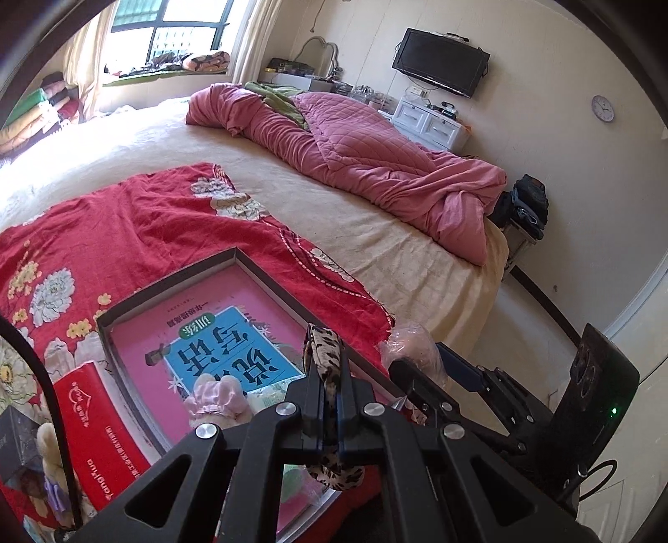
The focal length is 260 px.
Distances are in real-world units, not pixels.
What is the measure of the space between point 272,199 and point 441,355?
18.61 inches

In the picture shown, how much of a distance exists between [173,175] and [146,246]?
256mm

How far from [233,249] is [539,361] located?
1858 millimetres

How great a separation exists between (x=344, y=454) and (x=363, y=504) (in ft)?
0.75

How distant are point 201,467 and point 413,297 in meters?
0.42

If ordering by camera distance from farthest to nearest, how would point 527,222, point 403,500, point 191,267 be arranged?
point 527,222
point 191,267
point 403,500

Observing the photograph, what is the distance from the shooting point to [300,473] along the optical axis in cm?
18.0

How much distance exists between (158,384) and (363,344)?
0.25 metres

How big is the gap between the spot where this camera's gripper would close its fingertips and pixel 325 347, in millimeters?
22

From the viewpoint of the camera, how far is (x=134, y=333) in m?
0.23

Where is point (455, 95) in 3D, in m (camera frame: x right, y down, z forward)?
(1.033, -1.636, 1.473)

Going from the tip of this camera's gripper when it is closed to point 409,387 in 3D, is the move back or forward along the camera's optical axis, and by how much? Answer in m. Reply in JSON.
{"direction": "forward", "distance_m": 0.022}

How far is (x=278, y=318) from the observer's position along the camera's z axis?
1.049ft

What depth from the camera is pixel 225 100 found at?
0.69 meters

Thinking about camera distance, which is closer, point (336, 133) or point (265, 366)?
point (265, 366)

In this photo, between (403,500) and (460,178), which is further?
(460,178)

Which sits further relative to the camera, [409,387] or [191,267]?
[191,267]

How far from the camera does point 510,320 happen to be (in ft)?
4.66

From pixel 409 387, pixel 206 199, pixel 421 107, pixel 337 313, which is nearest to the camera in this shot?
pixel 409 387

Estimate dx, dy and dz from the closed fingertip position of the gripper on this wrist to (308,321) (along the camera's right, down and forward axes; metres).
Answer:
(-0.028, 0.001, 0.182)

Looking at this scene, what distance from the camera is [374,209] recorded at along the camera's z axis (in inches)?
24.30

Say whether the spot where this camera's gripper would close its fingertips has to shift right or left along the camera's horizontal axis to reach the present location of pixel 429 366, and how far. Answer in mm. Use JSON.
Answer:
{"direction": "right", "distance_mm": 71}

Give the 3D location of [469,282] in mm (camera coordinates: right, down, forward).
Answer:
(316, -21, 529)

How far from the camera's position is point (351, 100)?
852 mm

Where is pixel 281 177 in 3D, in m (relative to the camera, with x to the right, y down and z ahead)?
(-0.132, -0.301, 0.616)

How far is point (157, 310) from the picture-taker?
0.863 feet
